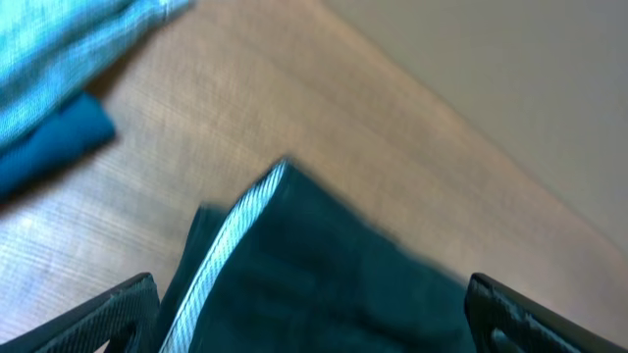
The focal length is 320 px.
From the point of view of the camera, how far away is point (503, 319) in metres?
0.077

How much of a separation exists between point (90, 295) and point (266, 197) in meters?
0.095

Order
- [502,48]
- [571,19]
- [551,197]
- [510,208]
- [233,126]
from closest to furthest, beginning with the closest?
1. [233,126]
2. [571,19]
3. [502,48]
4. [510,208]
5. [551,197]

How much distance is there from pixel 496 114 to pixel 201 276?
302 mm

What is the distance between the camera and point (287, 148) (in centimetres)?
21.4

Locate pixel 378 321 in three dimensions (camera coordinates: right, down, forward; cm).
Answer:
(3.9, 9.0, 19.8)

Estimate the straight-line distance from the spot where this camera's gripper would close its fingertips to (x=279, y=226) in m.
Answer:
0.095

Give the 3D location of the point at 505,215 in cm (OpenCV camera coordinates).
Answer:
(18.8, 3.7, 31.3)

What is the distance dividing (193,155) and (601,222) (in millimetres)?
461

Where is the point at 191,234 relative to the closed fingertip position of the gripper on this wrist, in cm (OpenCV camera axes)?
(-6.2, -0.4, 6.8)

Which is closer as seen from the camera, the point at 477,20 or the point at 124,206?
the point at 124,206

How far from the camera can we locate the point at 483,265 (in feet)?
0.876

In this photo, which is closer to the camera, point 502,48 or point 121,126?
point 121,126

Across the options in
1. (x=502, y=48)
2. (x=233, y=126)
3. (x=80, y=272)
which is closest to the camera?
(x=80, y=272)

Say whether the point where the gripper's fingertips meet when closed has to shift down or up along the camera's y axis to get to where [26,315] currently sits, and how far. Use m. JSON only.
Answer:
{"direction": "down", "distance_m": 0.019}

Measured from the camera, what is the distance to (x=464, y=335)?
22.6 cm

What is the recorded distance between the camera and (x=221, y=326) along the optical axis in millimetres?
154

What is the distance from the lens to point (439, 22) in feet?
0.859

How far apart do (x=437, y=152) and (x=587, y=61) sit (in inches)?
5.08

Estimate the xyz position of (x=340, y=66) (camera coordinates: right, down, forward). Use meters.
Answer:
(0.022, -0.096, 0.275)

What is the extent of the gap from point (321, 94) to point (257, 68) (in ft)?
0.173

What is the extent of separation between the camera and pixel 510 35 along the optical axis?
25.0cm

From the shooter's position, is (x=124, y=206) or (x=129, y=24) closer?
(x=124, y=206)

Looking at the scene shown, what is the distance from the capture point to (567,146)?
311 mm

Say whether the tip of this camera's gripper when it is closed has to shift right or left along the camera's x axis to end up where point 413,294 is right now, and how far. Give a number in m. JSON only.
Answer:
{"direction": "right", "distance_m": 0.068}

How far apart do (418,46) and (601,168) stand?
22.5cm

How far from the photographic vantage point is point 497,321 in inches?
3.15
